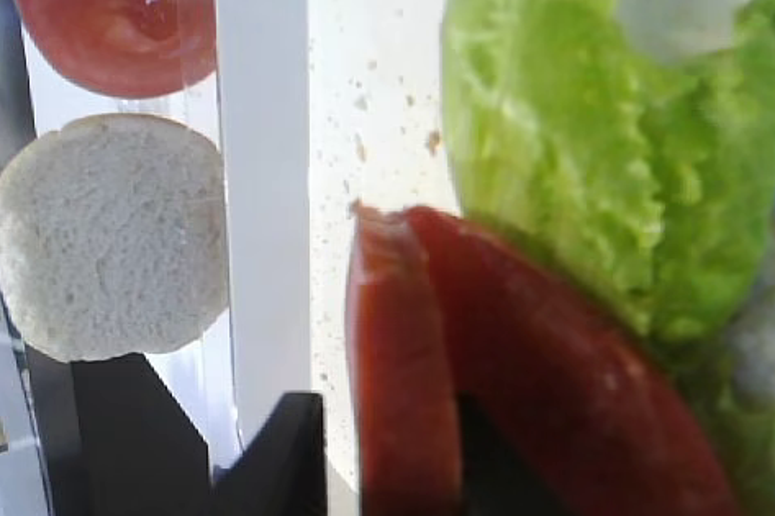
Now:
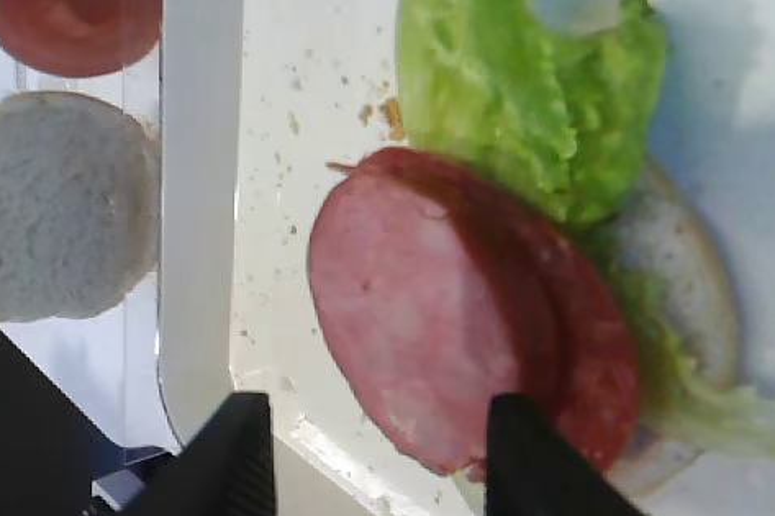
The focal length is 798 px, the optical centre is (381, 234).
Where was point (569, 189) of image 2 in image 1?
[651, 290]
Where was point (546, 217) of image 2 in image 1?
[620, 324]
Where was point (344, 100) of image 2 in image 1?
[410, 124]
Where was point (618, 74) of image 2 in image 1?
[735, 118]
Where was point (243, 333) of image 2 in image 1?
[323, 377]
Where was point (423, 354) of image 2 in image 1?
hidden
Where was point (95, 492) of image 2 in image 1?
hidden
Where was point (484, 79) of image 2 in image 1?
[531, 129]
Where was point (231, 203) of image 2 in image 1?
[305, 234]
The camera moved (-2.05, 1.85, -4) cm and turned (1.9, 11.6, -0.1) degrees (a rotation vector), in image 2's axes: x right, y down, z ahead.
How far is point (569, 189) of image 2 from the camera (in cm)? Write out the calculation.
Same point in image 1: (651, 290)
Lens distortion: small
Without the rotation = (651, 290) rotated by (-1.9, -11.6, 0.1) degrees = (481, 314)
Shift in y = 314 - 189 = 125 px
Pixels from centre = 314 - 234 = 80 px
Depth = (focal length * move down - pixels from centre * move ahead) / shift = (798 * 1.85 - 80 * (-4)) / 125 = (1476.3 - (-320)) / 125 = 1796.3 / 125 = 14.4 cm
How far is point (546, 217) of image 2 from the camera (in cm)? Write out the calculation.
Same point in image 1: (620, 324)
Lens distortion: small
Without the rotation = (620, 324) rotated by (-1.9, -11.6, 0.1) degrees = (452, 347)
Shift in y = 347 - 217 = 130 px
Pixels from centre = 347 - 234 = 113 px
Depth = (focal length * move down - pixels from centre * move ahead) / shift = (798 * 1.85 - 113 * (-4)) / 130 = (1476.3 - (-452)) / 130 = 1928.3 / 130 = 14.8 cm
